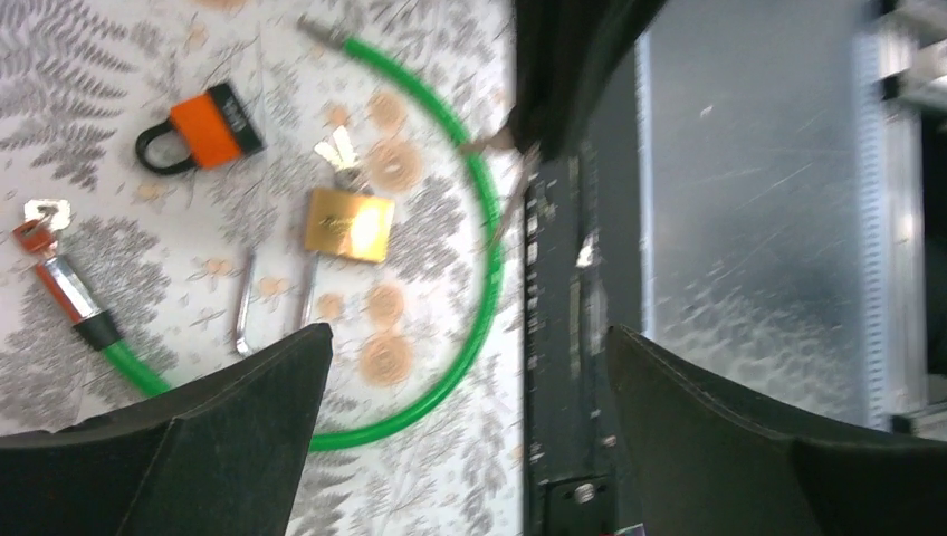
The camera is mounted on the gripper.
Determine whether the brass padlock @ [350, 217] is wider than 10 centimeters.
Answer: no
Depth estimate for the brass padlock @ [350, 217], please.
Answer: 0.336 meters
